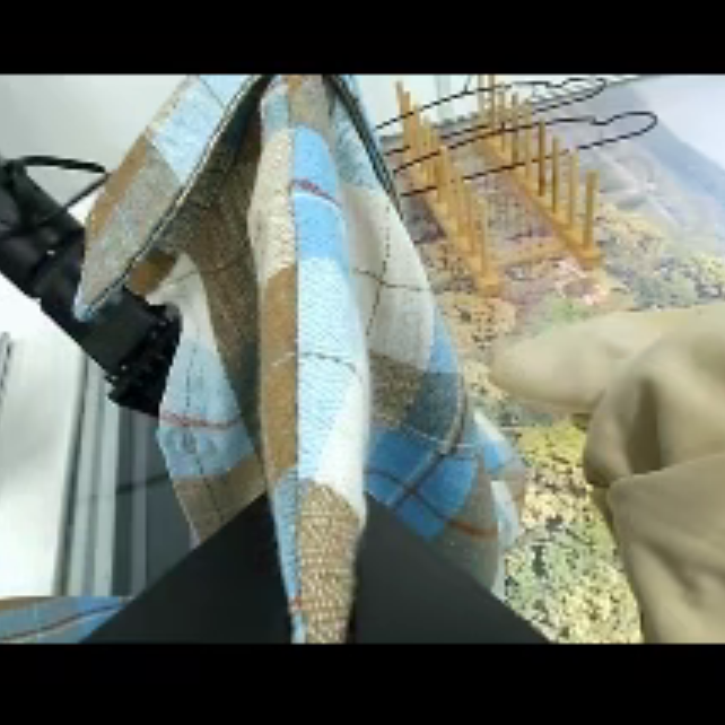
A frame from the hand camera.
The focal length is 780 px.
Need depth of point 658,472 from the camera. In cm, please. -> Estimated at 41.6 centimetres.
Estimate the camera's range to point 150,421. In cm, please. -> Looks like 70.5 centimetres.
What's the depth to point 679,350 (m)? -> Its depth is about 0.444 metres.
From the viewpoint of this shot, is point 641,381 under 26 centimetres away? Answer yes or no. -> no
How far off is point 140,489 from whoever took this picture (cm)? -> That's 64.1 centimetres.
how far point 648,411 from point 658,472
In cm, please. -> It's about 4.4 centimetres.
